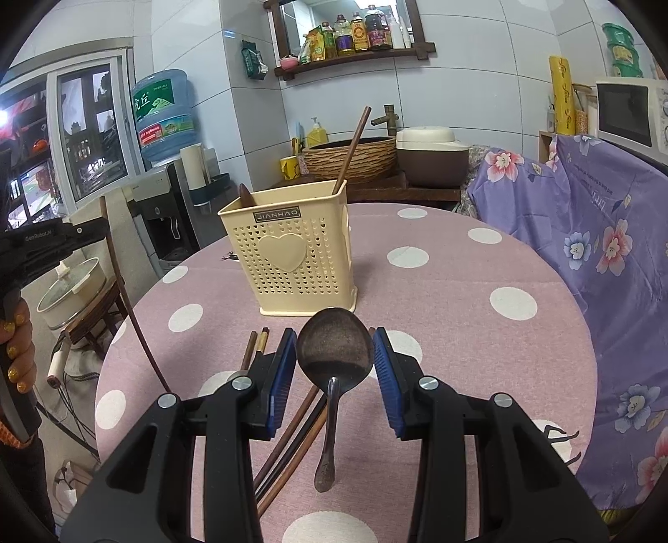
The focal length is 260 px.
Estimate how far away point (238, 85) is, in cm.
79.9
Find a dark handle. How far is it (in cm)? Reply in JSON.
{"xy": [244, 194], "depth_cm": 30.7}
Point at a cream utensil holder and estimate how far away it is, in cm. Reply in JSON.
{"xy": [288, 255], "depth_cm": 28.1}
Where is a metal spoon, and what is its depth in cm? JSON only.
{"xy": [334, 368], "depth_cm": 10.4}
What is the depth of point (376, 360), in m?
0.109
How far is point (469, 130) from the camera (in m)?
0.937
